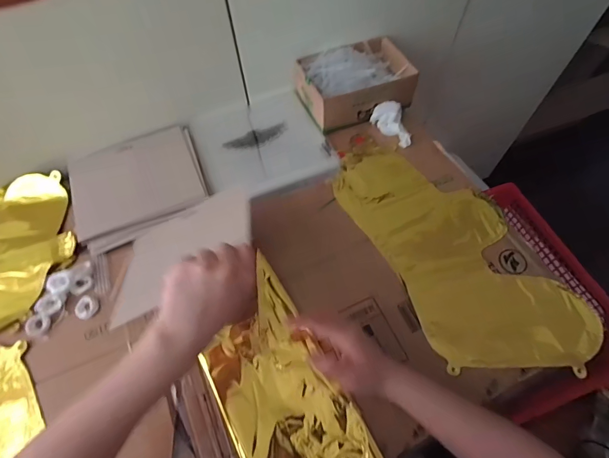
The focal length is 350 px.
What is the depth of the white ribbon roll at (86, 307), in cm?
46.3
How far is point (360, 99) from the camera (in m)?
0.581
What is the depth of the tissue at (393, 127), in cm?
59.4
